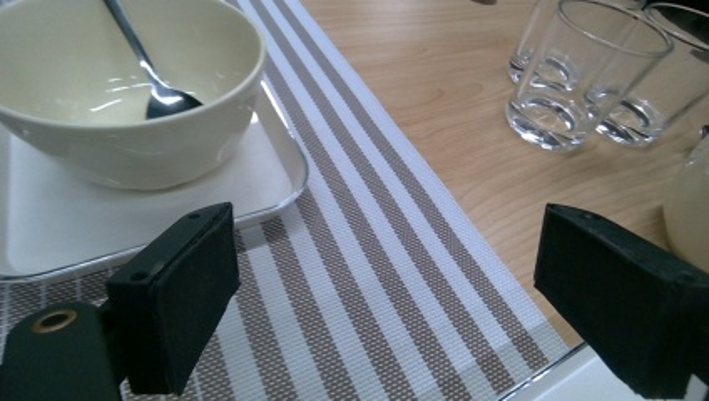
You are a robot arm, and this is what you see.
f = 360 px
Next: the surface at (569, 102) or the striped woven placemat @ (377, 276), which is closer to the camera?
The striped woven placemat @ (377, 276)
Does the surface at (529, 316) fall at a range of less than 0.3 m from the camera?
Yep
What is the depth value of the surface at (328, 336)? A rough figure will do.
16 cm
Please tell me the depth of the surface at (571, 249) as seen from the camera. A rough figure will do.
8 cm
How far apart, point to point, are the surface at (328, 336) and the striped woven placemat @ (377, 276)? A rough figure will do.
4 cm
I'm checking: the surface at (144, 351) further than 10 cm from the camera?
Nope
